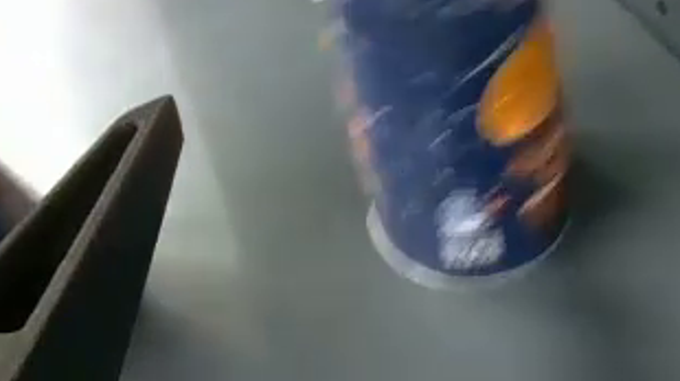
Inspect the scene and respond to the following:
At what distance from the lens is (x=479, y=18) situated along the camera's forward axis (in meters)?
0.16

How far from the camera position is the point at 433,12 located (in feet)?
0.53

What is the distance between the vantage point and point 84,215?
0.330 ft

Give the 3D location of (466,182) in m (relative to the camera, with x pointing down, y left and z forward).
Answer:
(-0.002, -0.034, 0.191)

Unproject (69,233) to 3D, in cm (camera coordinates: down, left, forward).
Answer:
(0.5, 3.5, 9.8)

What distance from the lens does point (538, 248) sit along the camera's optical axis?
20.6 cm

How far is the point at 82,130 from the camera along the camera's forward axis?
1.005 ft

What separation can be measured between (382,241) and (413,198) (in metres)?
0.03

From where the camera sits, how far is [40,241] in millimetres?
95

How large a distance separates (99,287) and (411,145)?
107 mm

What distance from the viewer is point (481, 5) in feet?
0.53

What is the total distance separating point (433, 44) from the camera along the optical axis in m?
0.17

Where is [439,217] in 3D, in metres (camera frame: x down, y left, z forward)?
(0.007, -0.028, 0.200)

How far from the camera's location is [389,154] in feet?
0.63
